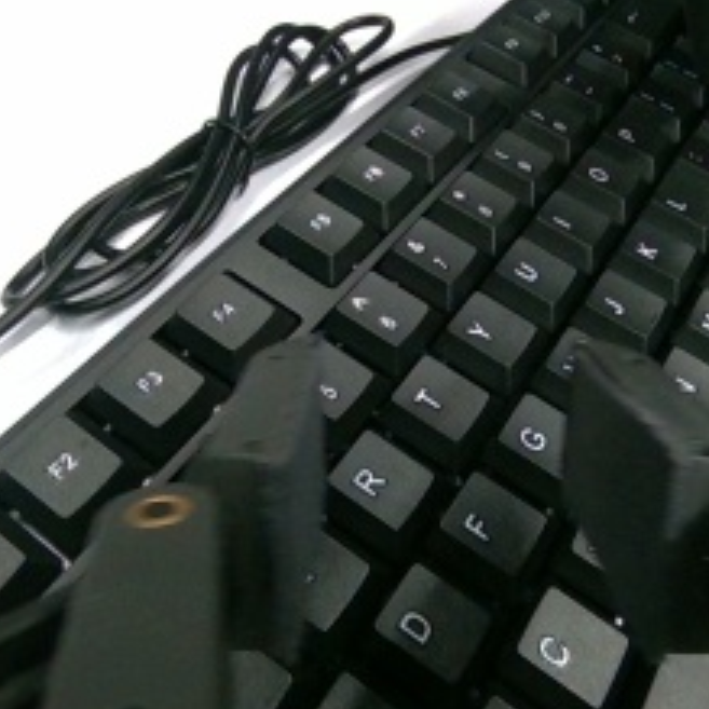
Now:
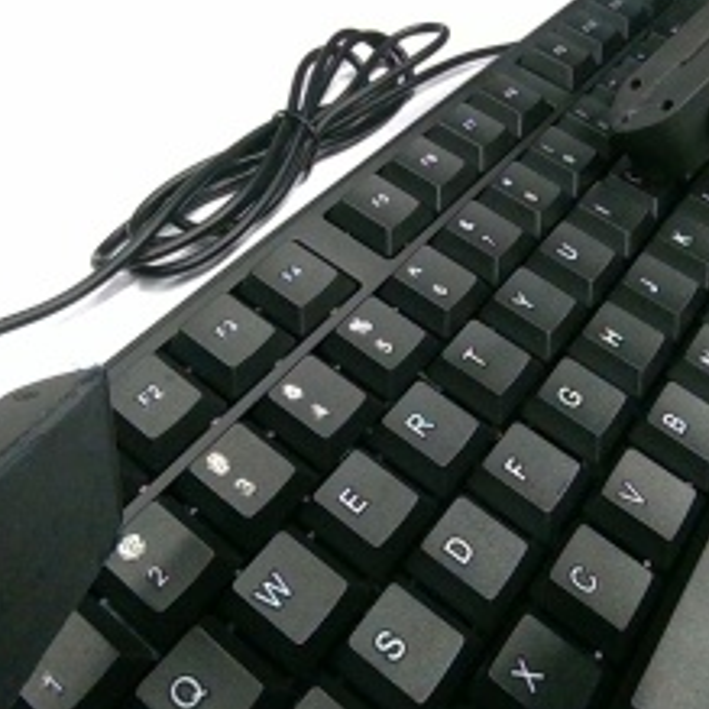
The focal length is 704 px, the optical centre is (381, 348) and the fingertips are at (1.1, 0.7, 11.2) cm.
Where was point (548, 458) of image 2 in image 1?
[512, 511]
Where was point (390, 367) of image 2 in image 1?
[335, 416]
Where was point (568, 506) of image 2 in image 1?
[534, 566]
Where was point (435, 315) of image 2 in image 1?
[384, 352]
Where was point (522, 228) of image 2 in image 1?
[477, 247]
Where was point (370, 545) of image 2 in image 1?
[317, 629]
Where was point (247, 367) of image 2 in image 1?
[175, 424]
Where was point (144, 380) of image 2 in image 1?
[55, 448]
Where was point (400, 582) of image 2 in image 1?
[351, 670]
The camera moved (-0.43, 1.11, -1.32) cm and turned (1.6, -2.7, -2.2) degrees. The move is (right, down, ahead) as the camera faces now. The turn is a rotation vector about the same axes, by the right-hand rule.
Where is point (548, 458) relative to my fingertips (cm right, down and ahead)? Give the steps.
In image 1: (512, 511)
Lens distortion: small
With the camera's turn undone = (512, 511) rotated by (-1.6, 2.7, 2.2) degrees = (541, 539)
Parallax in y = 539 − 458 = 81 px
Pixels from centre = 539 − 348 = 191 px
Depth = (focal length × move down − pixels from centre × move ahead) ÷ parallax = (704 × 1.11 − 191 × (-1.32)) ÷ 81 = (781.44 − (-252.12)) ÷ 81 = 1033.56 ÷ 81 = 12.8 cm
Right of the camera = (x − centre x) × depth ÷ focal length = (548 − 381) × 12.8 ÷ 704 = 3.0 cm
Down from the camera = (y − centre y) × depth ÷ focal length = (458 − 348) × 12.8 ÷ 704 = 2.0 cm
From the fingertips = (right, down, depth) − fingertips = (3.0, 2.0, 12.8) − (1.1, 0.7, 11.2) = (1.9, 1.3, 1.6) cm
Would closing now pinch that exact spot? maybe
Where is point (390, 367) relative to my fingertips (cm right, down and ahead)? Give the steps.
In image 1: (335, 416)
Lens distortion: small
With the camera's turn undone = (335, 416) rotated by (-1.6, 2.7, 2.2) degrees = (365, 435)
Parallax in y = 435 − 367 = 68 px
Pixels from centre = 435 − 348 = 87 px
Depth = (focal length × move down − pixels from centre × move ahead) ÷ parallax = (704 × 1.11 − 87 × (-1.32)) ÷ 68 = (781.44 − (-114.84)) ÷ 68 = 896.28 ÷ 68 = 13.2 cm
Right of the camera = (x − centre x) × depth ÷ focal length = (390 − 381) × 13.2 ÷ 704 = 0.2 cm
Down from the camera = (y − centre y) × depth ÷ focal length = (367 − 348) × 13.2 ÷ 704 = 0.4 cm
From the fingertips = (right, down, depth) − fingertips = (0.2, 0.4, 13.2) − (1.1, 0.7, 11.2) = (-0.9, -0.3, 2.0) cm
Would closing now pinch that exact spot? no
